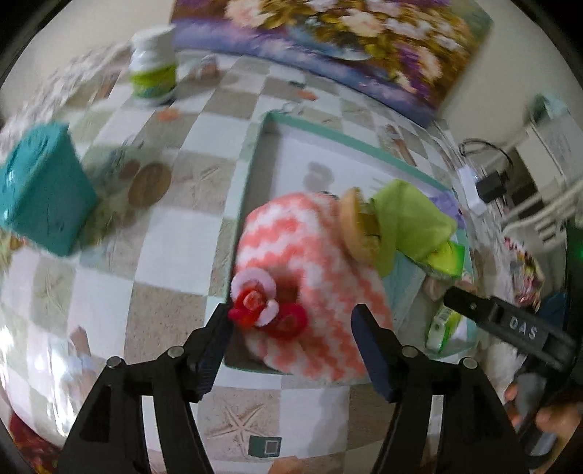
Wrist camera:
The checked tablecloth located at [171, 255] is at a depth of 155 millimetres.
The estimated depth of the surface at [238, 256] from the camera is 143 millimetres.
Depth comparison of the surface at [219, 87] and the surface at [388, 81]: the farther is the surface at [388, 81].
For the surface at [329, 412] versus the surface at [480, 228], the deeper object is the surface at [480, 228].
